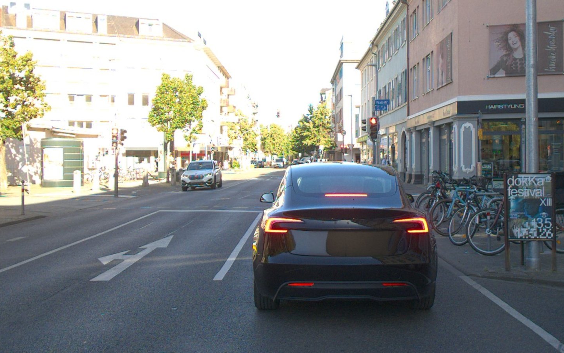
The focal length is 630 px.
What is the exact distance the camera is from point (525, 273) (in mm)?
8105

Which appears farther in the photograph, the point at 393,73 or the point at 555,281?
the point at 393,73

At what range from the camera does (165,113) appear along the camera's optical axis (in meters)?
44.1

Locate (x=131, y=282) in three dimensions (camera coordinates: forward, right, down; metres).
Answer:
(8.15, -1.88, 1.26)

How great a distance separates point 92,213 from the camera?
65.6ft

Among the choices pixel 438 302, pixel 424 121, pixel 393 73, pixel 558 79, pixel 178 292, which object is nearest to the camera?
pixel 438 302

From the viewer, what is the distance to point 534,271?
818 cm

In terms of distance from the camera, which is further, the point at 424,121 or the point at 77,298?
the point at 424,121

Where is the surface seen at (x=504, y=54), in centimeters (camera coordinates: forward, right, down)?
(2613, 939, -490)

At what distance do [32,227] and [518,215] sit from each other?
12.2m

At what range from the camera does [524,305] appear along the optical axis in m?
6.54

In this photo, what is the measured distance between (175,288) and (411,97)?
32.7 m

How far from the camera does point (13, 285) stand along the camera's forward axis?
8.25 meters

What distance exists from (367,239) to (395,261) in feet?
1.05

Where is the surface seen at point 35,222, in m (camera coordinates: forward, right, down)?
(17.85, -6.70, 1.18)

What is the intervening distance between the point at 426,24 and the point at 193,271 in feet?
92.3

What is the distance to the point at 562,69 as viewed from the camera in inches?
996

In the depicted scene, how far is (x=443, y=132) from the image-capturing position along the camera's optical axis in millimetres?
31913

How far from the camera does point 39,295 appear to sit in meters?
7.46

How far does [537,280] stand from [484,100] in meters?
19.8

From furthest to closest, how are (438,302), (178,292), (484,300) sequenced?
(178,292), (484,300), (438,302)

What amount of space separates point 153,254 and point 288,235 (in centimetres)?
512

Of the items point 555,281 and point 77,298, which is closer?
point 77,298
